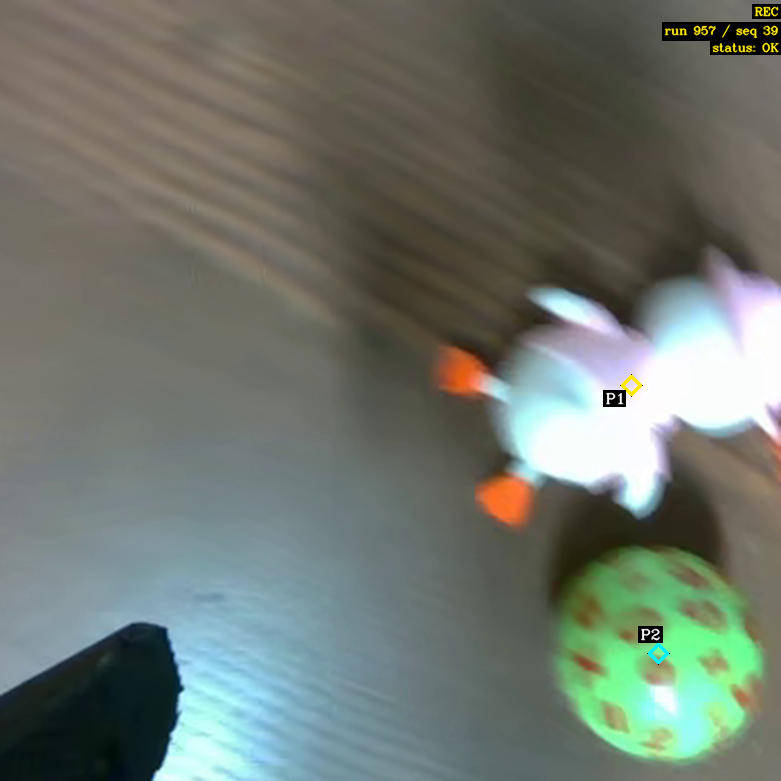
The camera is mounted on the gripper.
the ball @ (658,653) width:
6.3 cm
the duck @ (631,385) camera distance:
23.7 cm
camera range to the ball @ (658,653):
21.2 cm
